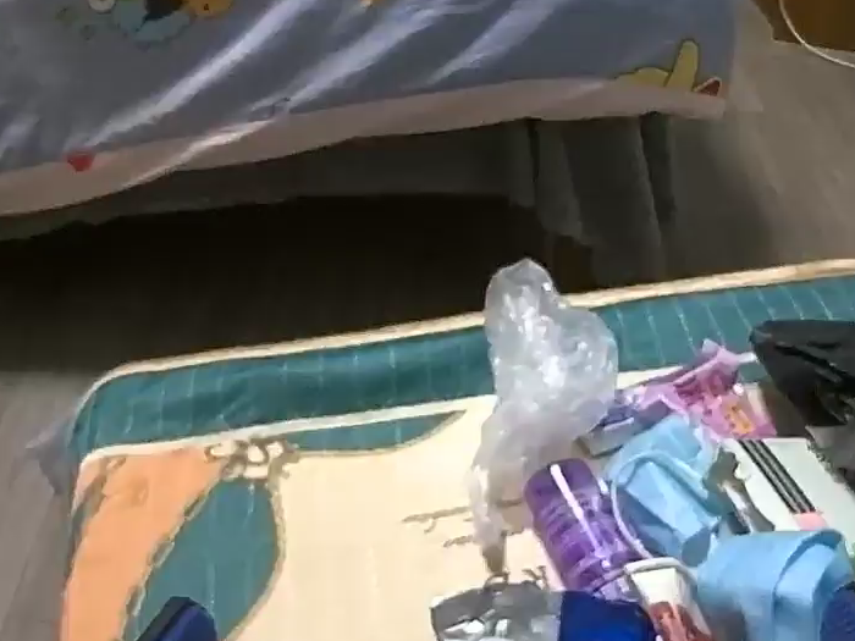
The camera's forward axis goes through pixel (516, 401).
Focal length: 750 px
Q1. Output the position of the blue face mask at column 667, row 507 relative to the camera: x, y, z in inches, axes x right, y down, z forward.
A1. (2.4, 1.9, 12.1)

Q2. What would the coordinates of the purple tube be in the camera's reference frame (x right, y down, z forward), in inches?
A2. (1.0, 2.3, 12.3)

